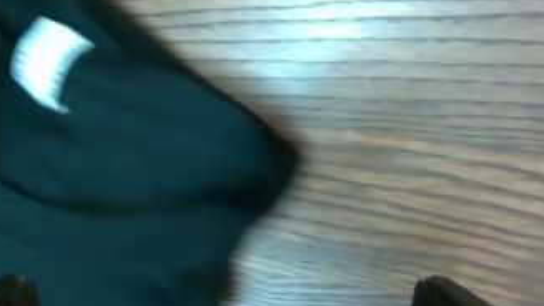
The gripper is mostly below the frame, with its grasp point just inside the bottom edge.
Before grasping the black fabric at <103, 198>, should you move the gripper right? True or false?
false
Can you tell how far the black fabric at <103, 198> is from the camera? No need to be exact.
28 cm
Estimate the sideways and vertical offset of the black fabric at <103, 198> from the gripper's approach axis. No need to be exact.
left: 6 cm; down: 9 cm
